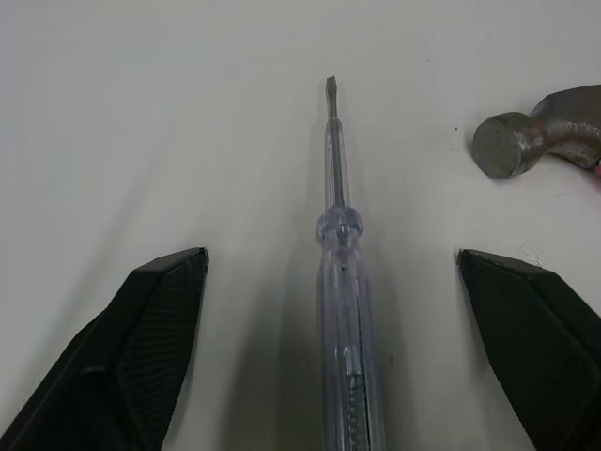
(1) I want to know how far the point at (74, 321) is from the camera.
Solution: 3.8 in
(2) I want to know how far the point at (518, 290) is from the camera.
Solution: 2.9 in
(3) I want to know how far the point at (431, 303) is from the camera.
Solution: 3.8 in
(4) I want to know how far the point at (19, 384) is from the camera.
Solution: 3.5 in
(5) I want to know how far the point at (404, 283) is from the camera.
Solution: 3.9 in
(6) I want to know how far the point at (205, 275) is from the camera.
Solution: 4.0 in
(7) Estimate the distance between the camera and the point at (310, 306).
Solution: 3.9 in
(8) Not the pixel distance, the real one: how far is the point at (205, 275) from the point at (74, 321)?
Solution: 1.4 in
